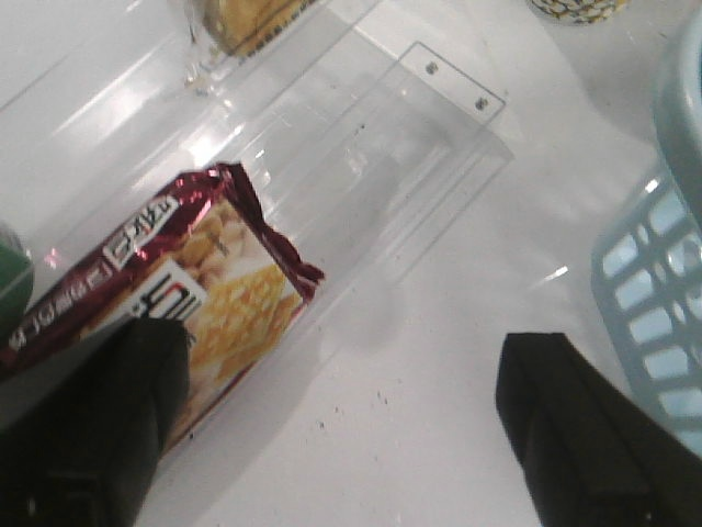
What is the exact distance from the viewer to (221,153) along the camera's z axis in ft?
1.30

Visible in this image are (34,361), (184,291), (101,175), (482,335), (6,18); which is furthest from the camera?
(6,18)

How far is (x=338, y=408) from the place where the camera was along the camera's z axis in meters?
0.33

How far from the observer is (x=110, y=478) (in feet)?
0.23

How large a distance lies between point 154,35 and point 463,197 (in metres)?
0.28

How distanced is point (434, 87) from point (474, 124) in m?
0.04

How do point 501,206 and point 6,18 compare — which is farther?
point 6,18

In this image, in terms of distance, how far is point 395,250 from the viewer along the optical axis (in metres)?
0.36

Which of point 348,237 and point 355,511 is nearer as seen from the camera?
point 355,511

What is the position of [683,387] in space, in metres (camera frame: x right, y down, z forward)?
(0.163, 0.072, 0.266)

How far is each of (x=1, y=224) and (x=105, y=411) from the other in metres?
0.21

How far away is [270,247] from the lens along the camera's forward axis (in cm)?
28.0

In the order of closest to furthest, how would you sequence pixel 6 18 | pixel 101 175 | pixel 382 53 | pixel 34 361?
pixel 34 361
pixel 101 175
pixel 382 53
pixel 6 18

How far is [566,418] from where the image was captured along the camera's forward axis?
8.2cm

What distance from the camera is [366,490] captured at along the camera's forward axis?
1.018 feet

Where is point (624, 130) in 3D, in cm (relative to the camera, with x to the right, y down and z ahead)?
(19.3, -7.7, 38.4)

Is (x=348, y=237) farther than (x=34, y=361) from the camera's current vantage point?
Yes

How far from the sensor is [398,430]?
0.32m

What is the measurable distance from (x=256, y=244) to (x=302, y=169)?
0.426 feet

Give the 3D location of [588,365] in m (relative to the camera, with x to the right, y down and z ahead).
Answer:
(0.043, 0.023, 0.098)

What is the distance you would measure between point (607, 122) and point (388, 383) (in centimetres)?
24.2

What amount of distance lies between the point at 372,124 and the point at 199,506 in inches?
10.74

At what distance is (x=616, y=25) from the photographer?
1.364 ft
